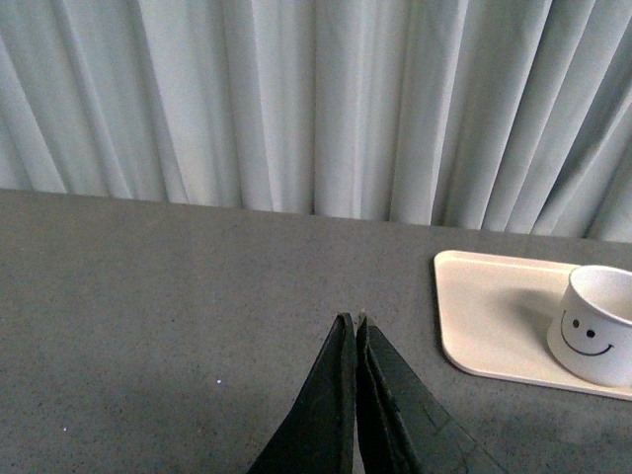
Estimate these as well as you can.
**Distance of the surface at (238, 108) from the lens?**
Looks like 59.9cm.

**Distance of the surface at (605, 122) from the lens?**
Looks like 52.7cm.

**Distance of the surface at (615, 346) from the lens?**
Looks like 34.7cm.

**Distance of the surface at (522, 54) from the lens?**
Looks like 48.2cm.

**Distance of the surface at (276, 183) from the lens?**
Looks like 67.6cm.

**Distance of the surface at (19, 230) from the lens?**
Looks like 63.1cm.

